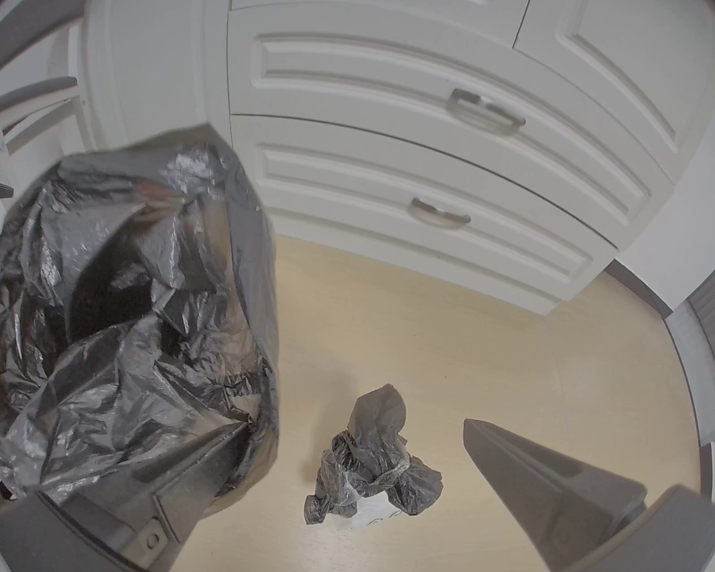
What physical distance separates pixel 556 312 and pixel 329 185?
2.293ft

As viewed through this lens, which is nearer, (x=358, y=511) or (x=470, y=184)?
(x=358, y=511)

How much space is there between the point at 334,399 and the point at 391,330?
0.16 metres

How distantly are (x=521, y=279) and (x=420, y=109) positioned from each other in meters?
0.40

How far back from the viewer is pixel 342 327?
0.40 metres

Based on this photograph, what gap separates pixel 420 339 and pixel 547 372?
326mm

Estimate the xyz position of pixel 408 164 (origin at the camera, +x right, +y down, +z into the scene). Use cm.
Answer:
(8.2, -19.6, 35.2)

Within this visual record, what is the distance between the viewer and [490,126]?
0.27m

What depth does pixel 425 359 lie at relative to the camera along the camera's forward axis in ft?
1.27

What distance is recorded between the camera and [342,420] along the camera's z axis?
29.7 centimetres

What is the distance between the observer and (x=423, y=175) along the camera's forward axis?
35.9 cm

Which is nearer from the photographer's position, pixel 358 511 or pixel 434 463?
pixel 358 511

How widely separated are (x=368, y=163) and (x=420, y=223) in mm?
145

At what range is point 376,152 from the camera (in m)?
0.35

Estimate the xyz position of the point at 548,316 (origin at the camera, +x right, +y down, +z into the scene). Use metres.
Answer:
(0.533, 0.074, 0.533)

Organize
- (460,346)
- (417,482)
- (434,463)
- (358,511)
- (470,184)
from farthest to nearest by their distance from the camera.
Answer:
(460,346) → (470,184) → (434,463) → (358,511) → (417,482)

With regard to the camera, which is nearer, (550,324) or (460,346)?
(460,346)

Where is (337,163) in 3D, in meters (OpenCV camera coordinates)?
(-0.033, -0.208, 0.375)

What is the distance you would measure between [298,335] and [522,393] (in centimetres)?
44.4

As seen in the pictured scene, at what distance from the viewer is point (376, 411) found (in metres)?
0.17

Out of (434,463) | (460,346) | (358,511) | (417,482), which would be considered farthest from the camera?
(460,346)

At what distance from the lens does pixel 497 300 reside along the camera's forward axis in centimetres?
52.0

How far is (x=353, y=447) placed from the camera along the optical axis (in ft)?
0.56
